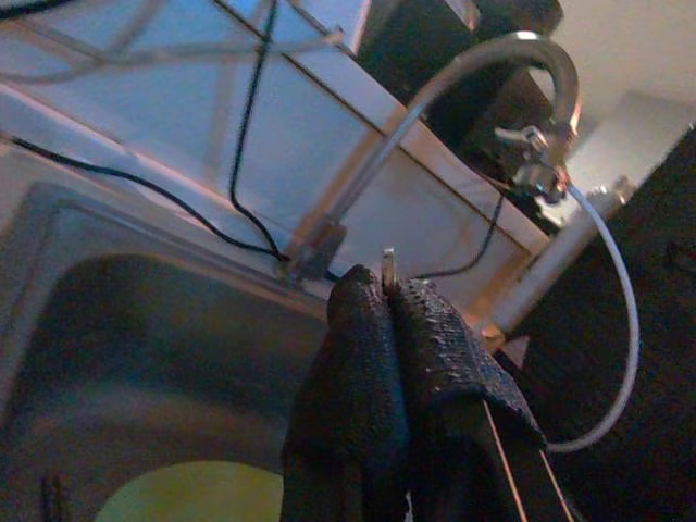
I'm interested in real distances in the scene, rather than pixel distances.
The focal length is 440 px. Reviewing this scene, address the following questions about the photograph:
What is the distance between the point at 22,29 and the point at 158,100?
0.103m

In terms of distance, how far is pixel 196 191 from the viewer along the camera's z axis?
0.454 metres

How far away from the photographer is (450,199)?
57.2cm

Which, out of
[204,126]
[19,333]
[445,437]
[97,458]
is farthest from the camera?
[204,126]

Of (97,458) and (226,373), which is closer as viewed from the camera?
(97,458)

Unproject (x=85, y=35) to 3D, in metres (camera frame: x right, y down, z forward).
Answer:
(-0.214, -0.184, 0.353)

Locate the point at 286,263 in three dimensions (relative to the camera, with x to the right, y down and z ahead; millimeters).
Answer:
(-73, 1, 500)

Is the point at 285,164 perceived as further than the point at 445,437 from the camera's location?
Yes

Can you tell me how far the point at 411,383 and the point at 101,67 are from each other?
41.8 centimetres

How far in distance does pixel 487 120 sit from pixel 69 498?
59.8 cm

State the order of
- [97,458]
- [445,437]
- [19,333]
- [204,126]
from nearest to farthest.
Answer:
[445,437] < [19,333] < [97,458] < [204,126]

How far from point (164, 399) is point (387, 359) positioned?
42.3 centimetres

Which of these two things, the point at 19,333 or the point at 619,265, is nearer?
the point at 19,333

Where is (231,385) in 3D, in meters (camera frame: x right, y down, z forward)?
(-0.126, 0.129, 0.464)

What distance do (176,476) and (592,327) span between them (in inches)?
18.53

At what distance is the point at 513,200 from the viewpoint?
601mm

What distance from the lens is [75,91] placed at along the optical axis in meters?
0.375

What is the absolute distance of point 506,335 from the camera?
0.601m

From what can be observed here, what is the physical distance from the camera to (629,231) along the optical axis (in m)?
0.534

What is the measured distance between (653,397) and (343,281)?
50.4cm

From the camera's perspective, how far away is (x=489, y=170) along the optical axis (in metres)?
0.554

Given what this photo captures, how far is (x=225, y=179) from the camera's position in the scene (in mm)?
461

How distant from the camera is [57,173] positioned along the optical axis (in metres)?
0.365
